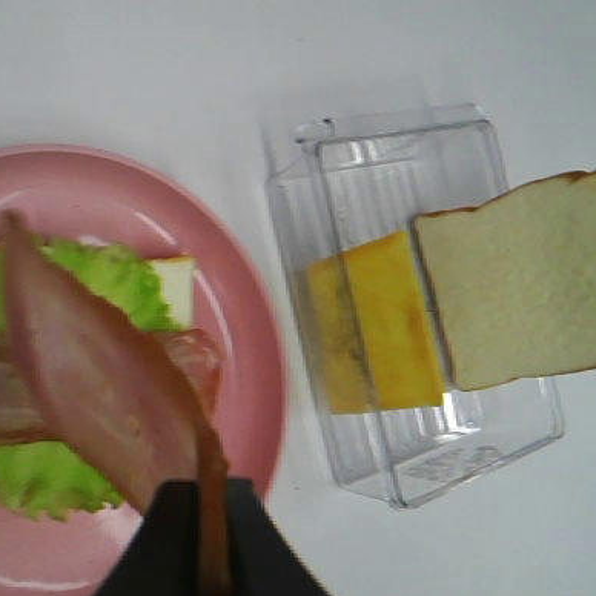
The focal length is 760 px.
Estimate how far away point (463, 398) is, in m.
0.462
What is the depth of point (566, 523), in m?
0.499
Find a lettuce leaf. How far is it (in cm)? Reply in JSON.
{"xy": [29, 476], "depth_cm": 29.8}
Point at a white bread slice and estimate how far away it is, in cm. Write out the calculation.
Pixel: (559, 277)
Endpoints: (540, 179), (589, 367)
Apparent span = sqrt((589 - 540)^2 + (367 - 179)^2) = 194 px
True span: about 9.9 cm
Depth = focal length * true span / apparent span = 760 * 9.9 / 194 = 38.8 cm
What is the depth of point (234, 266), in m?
0.359
